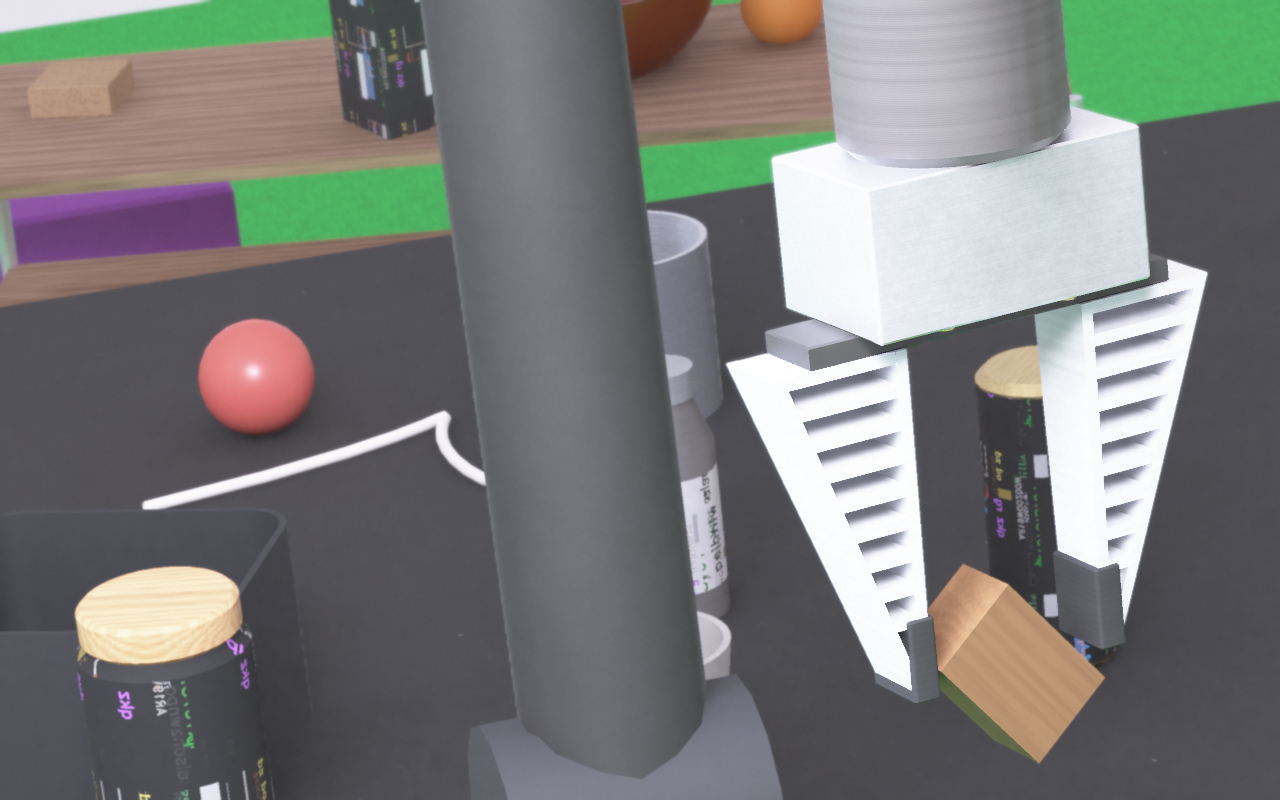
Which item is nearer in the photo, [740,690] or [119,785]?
[740,690]

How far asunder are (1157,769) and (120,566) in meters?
0.47

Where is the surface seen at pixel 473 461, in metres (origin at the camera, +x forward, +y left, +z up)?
(2.286, 0.081, -0.030)

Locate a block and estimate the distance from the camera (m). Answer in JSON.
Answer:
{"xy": [1007, 664], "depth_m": 1.140}

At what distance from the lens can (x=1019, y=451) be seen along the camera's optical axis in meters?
1.95

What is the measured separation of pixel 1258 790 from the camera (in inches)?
73.67

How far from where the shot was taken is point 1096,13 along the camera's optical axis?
20.120 ft

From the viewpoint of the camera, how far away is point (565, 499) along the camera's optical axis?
159.6 cm

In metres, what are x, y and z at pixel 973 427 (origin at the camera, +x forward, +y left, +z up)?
(2.264, -0.161, -0.013)

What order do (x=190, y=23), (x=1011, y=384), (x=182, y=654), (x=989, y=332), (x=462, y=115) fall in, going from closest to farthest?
(x=462, y=115), (x=182, y=654), (x=1011, y=384), (x=989, y=332), (x=190, y=23)

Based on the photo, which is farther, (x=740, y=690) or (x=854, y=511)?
(x=740, y=690)

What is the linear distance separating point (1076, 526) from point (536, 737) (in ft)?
1.67

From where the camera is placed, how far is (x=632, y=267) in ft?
5.21

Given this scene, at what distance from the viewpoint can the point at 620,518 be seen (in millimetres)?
1601

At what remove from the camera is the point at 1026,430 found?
6.383 ft

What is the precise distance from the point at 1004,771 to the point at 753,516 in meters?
0.31

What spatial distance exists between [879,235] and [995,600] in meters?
0.11

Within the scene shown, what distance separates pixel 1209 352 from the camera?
91.60 inches
